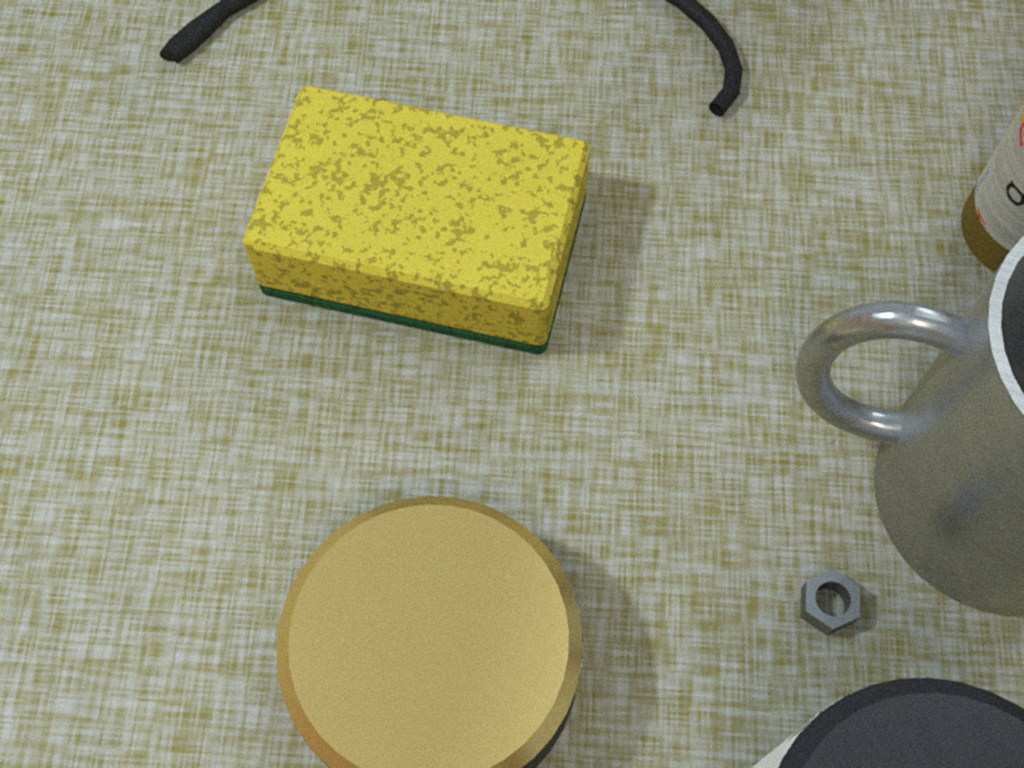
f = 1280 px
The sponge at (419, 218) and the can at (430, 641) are 5.3 inches apart.
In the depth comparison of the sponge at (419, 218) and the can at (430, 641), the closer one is the can.
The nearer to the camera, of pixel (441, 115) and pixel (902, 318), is pixel (902, 318).
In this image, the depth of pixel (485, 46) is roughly 18.8 inches.
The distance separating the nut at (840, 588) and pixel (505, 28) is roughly 9.4 inches.
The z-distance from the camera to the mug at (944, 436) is 13.4 inches.
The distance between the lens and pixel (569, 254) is 17.1 inches.
